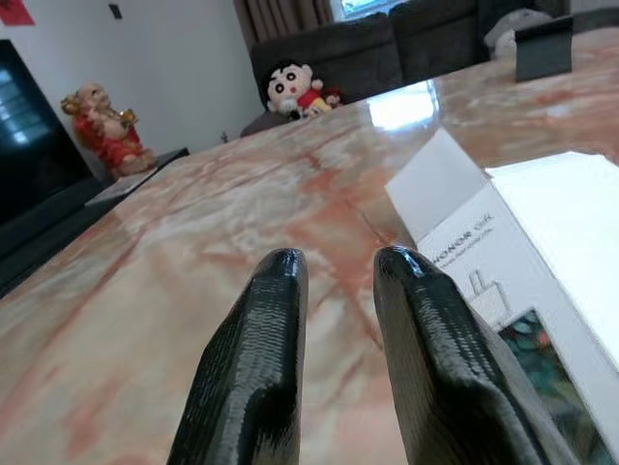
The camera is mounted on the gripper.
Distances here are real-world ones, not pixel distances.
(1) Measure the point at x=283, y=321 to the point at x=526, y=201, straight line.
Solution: 6.9in
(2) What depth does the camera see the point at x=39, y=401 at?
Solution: 9.8in
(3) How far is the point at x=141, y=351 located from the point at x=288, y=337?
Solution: 9.3in
